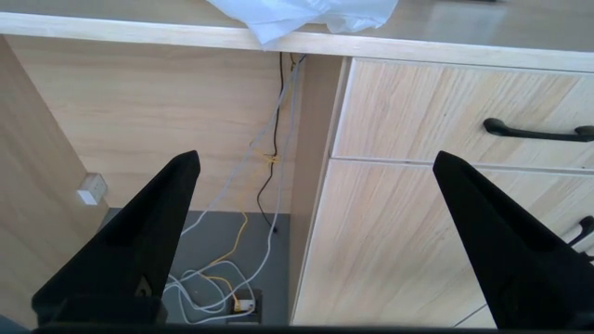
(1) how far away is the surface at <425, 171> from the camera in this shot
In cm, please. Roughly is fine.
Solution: 42cm
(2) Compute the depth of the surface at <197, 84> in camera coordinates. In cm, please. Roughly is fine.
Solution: 89cm
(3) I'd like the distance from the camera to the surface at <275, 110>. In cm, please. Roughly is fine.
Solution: 95cm
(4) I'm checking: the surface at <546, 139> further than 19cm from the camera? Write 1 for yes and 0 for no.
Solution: 1
